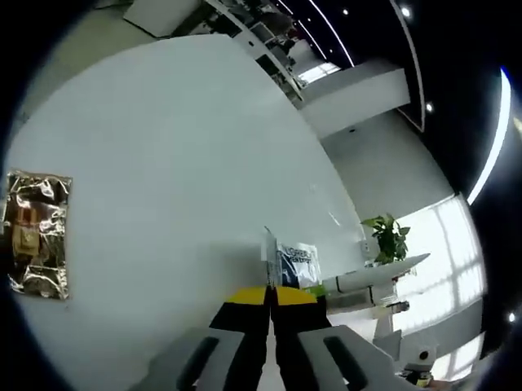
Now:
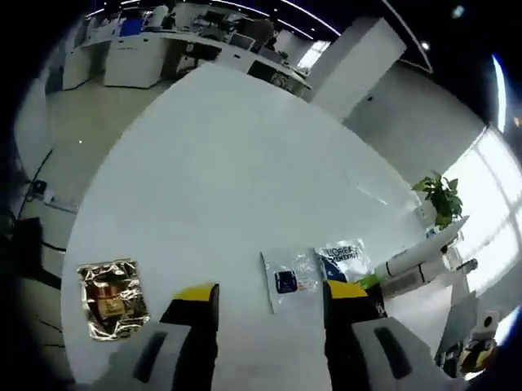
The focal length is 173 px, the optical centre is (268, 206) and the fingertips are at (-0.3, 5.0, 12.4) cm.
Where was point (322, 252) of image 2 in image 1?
[281, 247]
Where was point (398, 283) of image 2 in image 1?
[346, 299]
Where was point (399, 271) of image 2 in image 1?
[348, 288]
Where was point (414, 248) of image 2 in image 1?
[366, 270]
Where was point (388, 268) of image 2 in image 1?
[338, 283]
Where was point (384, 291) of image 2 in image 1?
[328, 304]
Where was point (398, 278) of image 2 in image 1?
[346, 295]
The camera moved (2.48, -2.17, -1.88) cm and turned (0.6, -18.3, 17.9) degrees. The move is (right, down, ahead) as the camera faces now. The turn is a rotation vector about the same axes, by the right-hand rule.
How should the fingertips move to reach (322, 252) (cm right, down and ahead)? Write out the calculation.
Same point in image 1: (281, 247)
Lens distortion: too large to triangulate
Estimated depth: about 20.4 cm
Right of the camera: about 6.7 cm
Down from the camera: about 5.7 cm
From the fingertips = (right, down, depth) - fingertips = (6.7, 5.7, 20.4) - (-0.3, 5.0, 12.4) = (7.0, 0.7, 8.0) cm
Between the fingers? no
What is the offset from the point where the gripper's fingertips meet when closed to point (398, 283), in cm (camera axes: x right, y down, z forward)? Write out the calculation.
Same point in image 1: (346, 299)
Lens distortion: too large to triangulate
Estimated depth: about 17.9 cm
Right of the camera: about 18.8 cm
Down from the camera: about 11.1 cm
From the fingertips = (right, down, depth) - fingertips = (18.8, 11.1, 17.9) - (-0.3, 5.0, 12.4) = (19.1, 6.1, 5.5) cm
Between the fingers? no
